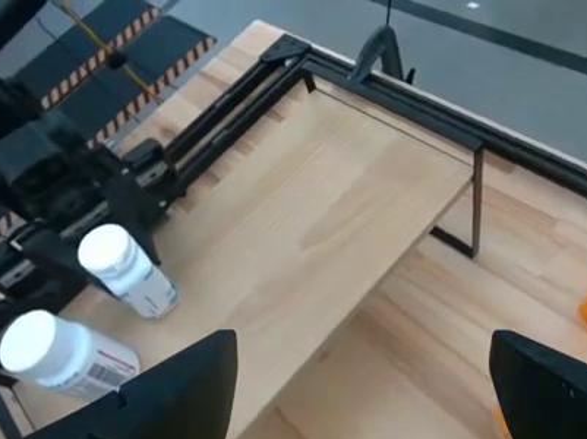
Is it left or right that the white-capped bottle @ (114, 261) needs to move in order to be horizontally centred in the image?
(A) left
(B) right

B

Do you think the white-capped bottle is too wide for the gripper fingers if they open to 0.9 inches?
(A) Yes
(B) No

A

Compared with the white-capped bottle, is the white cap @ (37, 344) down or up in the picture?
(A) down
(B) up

A

